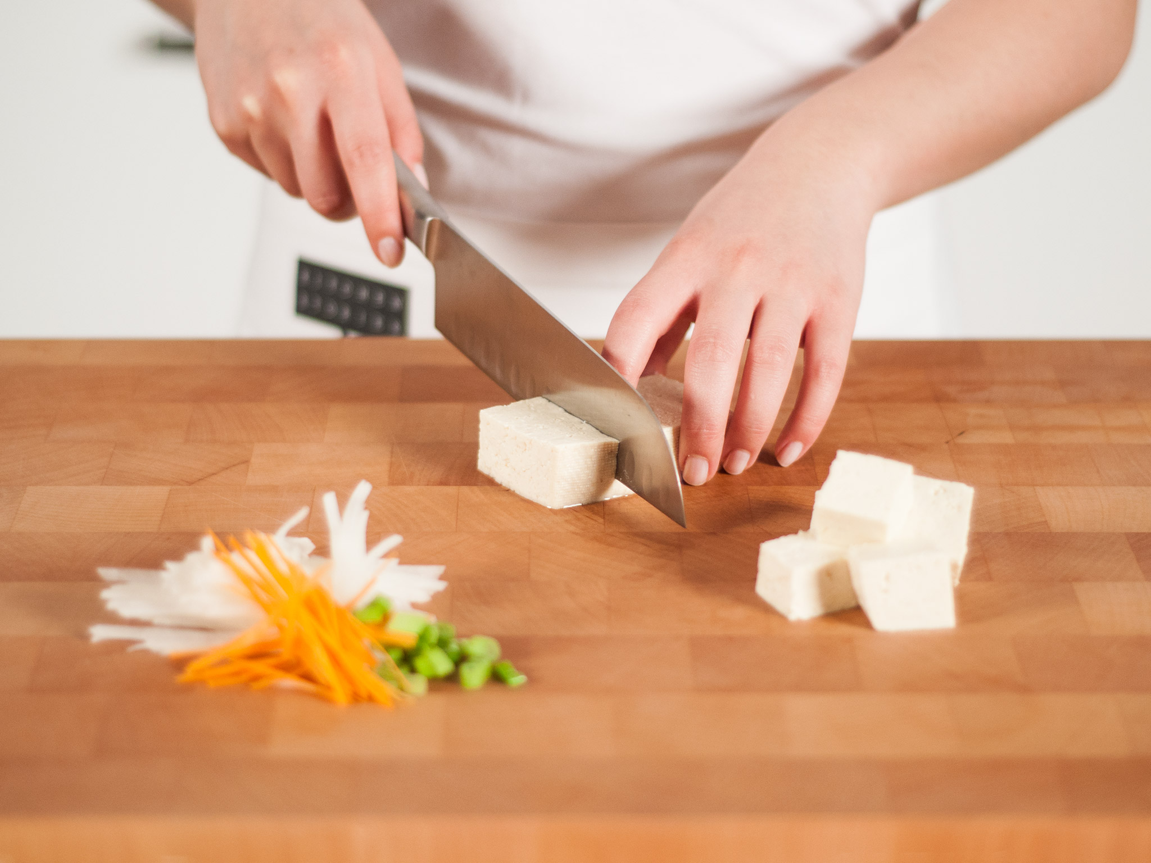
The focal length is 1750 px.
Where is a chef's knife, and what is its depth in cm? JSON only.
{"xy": [537, 350], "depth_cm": 74.6}
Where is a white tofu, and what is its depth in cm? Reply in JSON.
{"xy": [564, 446], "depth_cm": 71.0}
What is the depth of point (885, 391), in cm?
81.6
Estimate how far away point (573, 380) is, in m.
0.731
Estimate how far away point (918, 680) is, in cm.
63.3
